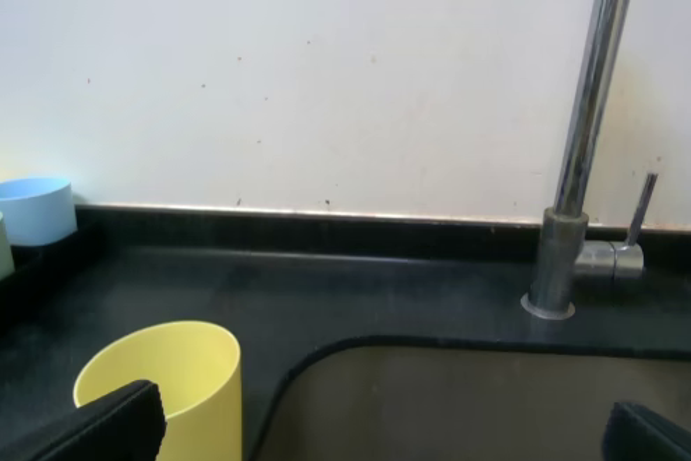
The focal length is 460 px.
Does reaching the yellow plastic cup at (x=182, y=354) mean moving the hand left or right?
Confirmed: left.
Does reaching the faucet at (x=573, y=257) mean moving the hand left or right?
Confirmed: right.
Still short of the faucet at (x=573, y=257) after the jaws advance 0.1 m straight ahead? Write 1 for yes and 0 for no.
1
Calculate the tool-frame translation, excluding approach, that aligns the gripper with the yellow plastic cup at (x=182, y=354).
You'd move 12.1 cm left and 10.1 cm down.
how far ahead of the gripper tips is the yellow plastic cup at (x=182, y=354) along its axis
Around 13.6 cm forward.
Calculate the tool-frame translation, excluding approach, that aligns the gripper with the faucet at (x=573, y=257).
The gripper should go 15.9 cm right and 11.2 cm down.
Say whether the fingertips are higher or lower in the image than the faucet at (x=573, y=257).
In the image, the fingertips appear lower than the faucet at (x=573, y=257).
